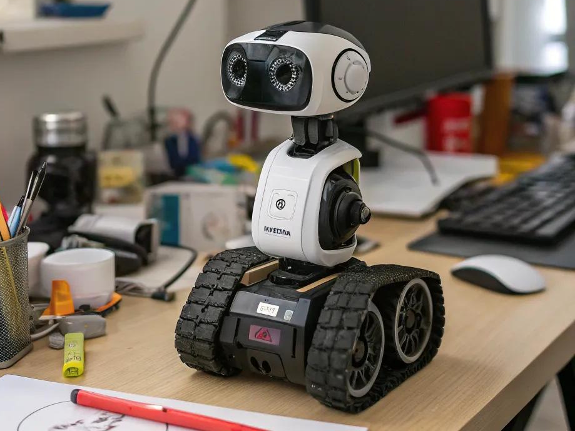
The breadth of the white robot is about 7.3 inches.
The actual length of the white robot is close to 11.8 inches.
